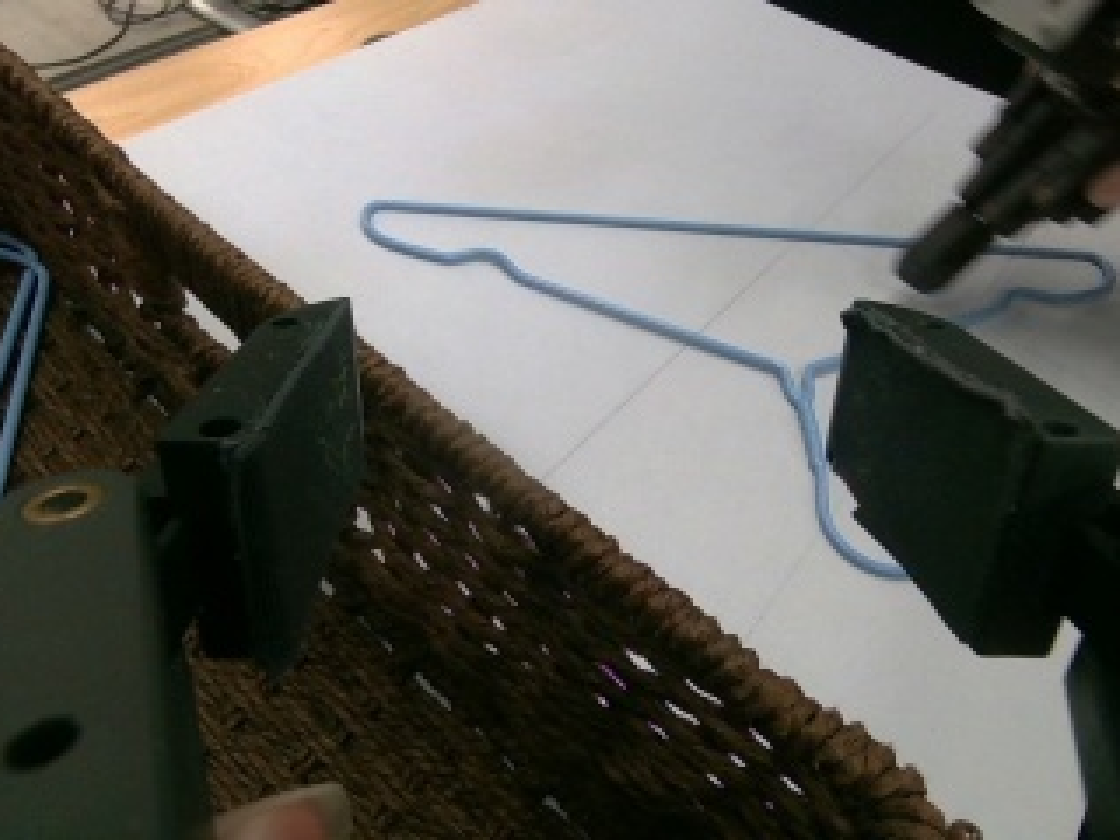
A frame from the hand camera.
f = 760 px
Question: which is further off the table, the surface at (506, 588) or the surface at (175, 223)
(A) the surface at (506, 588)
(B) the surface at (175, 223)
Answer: (B) the surface at (175, 223)

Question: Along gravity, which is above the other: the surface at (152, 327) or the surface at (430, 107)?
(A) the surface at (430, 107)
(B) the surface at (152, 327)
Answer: (B) the surface at (152, 327)

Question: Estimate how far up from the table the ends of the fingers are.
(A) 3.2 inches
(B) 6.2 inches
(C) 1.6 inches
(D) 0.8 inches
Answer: (B) 6.2 inches

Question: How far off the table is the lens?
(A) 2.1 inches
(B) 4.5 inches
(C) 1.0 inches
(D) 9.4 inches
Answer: (D) 9.4 inches

